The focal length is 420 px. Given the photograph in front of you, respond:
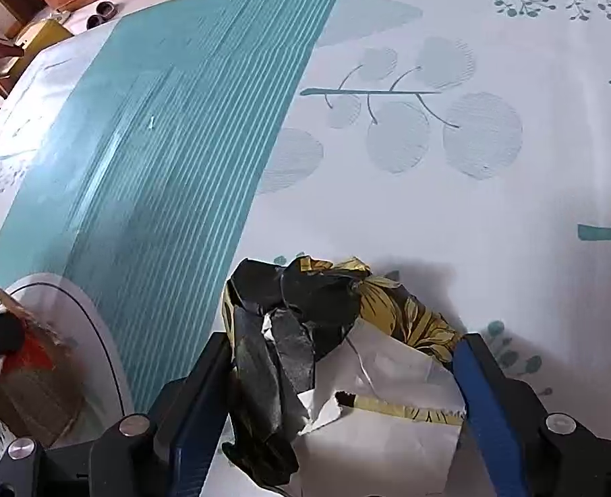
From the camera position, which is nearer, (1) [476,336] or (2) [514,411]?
(2) [514,411]

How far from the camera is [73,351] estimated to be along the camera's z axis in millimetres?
179

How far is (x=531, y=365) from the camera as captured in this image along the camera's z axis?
111mm

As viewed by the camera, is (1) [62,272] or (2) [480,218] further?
(1) [62,272]

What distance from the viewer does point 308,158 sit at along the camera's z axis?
0.559ft

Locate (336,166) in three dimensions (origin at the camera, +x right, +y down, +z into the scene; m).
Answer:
(0.012, -0.033, 0.164)

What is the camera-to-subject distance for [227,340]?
10.8 cm

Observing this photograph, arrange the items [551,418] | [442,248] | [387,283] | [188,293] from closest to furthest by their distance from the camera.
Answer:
1. [551,418]
2. [387,283]
3. [442,248]
4. [188,293]

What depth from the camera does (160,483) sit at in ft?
0.21

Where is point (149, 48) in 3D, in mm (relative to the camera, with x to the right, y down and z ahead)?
(-119, -146, 266)

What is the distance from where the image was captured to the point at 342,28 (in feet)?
0.65

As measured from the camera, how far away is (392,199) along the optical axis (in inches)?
5.89

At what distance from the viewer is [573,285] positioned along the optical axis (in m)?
0.11

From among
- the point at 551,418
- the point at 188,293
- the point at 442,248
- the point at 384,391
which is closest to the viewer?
the point at 551,418

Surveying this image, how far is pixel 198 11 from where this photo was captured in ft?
0.86

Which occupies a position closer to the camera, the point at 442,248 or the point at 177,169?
the point at 442,248

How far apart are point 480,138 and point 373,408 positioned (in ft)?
0.37

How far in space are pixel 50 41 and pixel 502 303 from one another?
1727mm

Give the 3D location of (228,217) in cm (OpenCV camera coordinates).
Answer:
(-3.2, -1.3, 17.3)

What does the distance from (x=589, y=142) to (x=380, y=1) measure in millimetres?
139

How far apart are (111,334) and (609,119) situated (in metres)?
0.24

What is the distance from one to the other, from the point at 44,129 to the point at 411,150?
29.8 cm

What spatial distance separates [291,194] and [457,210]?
6.6cm
